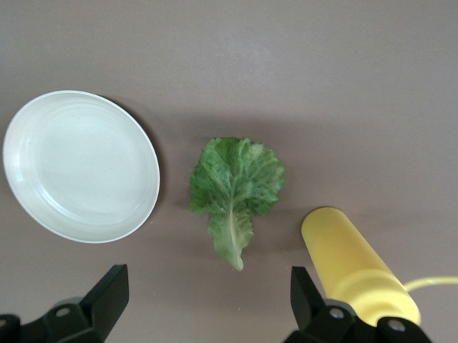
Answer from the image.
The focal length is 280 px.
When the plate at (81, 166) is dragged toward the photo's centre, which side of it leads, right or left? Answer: right
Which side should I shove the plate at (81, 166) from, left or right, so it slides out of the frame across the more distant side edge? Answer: left
